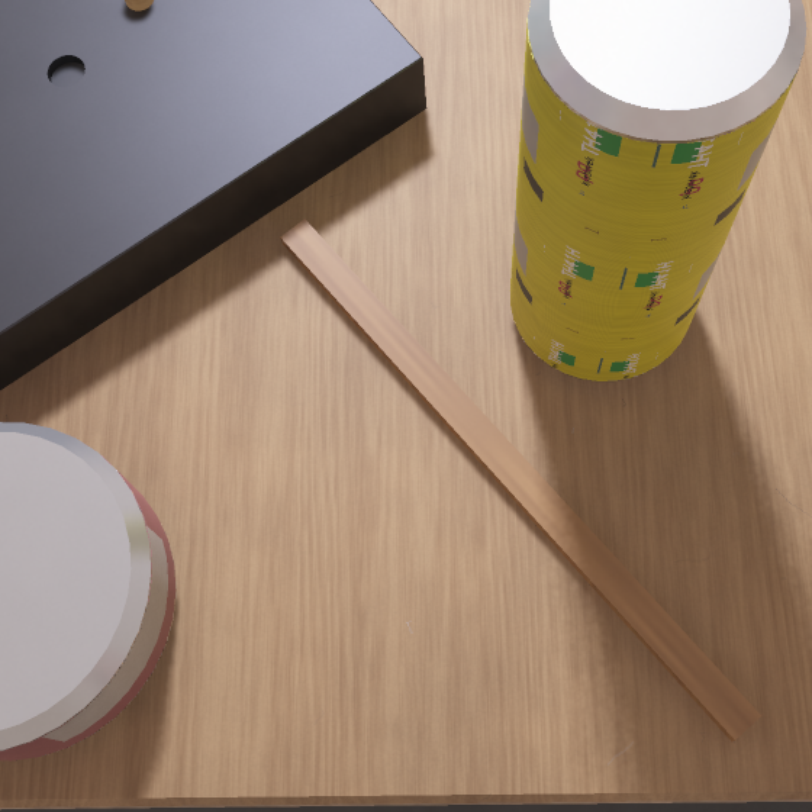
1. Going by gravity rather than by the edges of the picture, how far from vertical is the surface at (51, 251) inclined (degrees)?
90 deg.
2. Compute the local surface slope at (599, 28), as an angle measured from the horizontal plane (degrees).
0 deg.
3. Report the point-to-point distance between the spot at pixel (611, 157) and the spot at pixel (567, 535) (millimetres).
126mm.
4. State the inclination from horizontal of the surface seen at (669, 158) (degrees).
90 deg.
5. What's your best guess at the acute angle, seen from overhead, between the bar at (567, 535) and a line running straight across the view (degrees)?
50 deg.
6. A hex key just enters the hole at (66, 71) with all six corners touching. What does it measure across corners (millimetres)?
12mm.
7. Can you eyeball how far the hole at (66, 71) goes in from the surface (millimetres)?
4mm.
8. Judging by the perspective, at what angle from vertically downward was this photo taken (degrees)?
20 deg.
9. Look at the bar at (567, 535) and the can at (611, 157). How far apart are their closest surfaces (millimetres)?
23mm.
